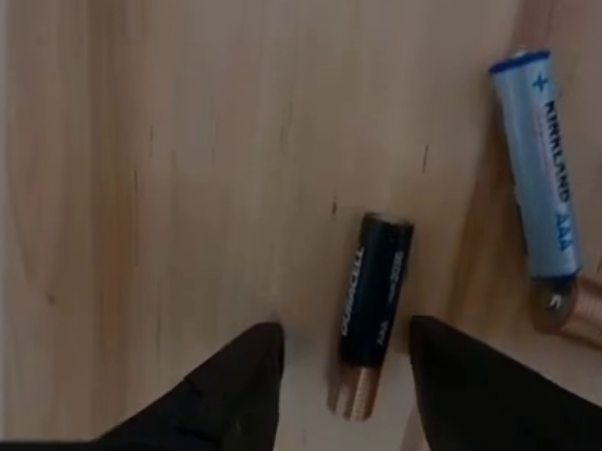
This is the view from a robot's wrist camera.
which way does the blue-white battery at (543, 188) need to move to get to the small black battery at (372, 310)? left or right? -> left
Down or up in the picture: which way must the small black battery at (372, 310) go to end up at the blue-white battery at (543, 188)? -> up
